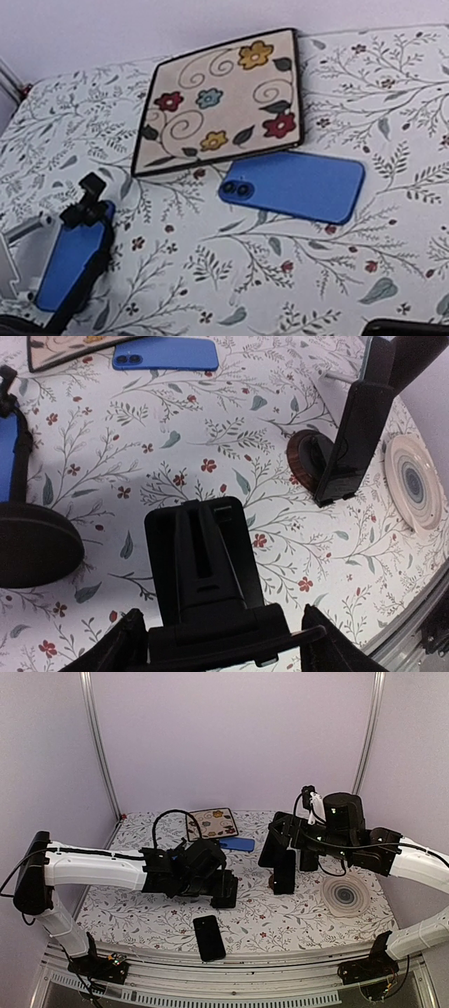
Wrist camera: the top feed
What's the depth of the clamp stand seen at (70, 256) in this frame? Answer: Approx. 52.5 cm
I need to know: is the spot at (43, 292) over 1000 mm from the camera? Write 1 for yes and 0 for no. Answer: 0
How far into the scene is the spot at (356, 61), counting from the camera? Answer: Approx. 55.6 cm
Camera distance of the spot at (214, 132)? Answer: Approx. 55.7 cm
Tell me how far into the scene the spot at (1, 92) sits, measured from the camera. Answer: Approx. 86.5 cm
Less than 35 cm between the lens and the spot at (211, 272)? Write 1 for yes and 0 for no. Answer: 0
